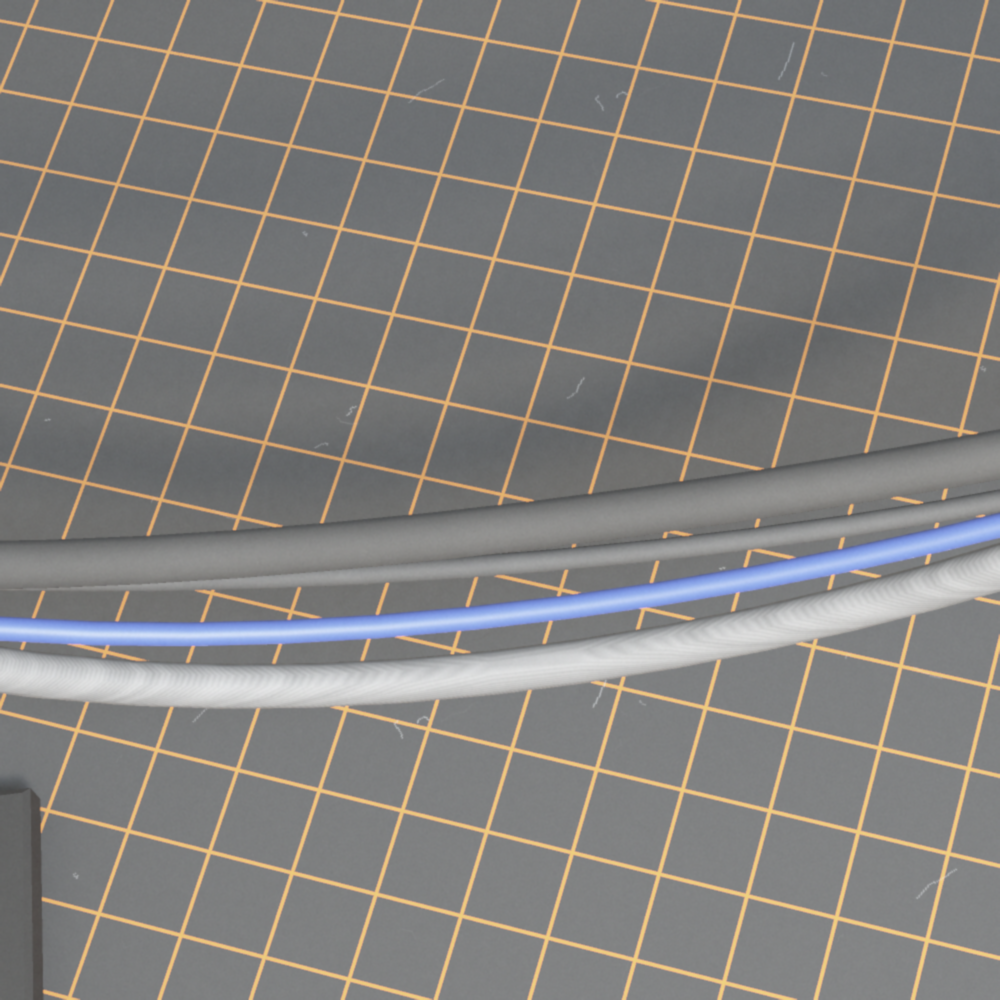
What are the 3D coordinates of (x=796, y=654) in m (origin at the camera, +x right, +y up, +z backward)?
(0.090, -0.047, -0.876)

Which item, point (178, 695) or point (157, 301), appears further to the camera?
point (157, 301)

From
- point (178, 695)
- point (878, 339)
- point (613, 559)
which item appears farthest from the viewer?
point (878, 339)

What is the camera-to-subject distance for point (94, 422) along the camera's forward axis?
0.941 meters

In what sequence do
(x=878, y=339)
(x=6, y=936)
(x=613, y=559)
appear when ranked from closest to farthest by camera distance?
1. (x=613, y=559)
2. (x=6, y=936)
3. (x=878, y=339)

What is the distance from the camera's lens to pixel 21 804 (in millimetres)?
874

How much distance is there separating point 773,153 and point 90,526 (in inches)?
9.97

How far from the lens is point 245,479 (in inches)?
36.44

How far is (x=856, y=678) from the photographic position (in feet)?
2.857

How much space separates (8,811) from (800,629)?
0.293m

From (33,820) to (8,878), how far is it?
0.068ft

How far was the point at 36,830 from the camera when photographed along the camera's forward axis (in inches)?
34.59

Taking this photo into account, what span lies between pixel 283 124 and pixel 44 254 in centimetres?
9.2

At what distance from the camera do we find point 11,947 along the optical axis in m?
0.856

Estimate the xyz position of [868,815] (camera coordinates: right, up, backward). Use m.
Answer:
(0.109, -0.093, -0.853)

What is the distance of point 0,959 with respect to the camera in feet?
2.805

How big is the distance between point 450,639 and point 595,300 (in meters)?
0.124

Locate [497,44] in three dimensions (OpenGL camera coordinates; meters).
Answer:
(-0.001, 0.154, -0.980)

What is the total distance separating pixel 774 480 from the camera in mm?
624

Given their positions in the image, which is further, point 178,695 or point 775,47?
point 775,47

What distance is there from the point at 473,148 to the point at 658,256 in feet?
0.249

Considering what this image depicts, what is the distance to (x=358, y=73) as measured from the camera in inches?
38.69

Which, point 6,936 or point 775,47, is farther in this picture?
point 775,47
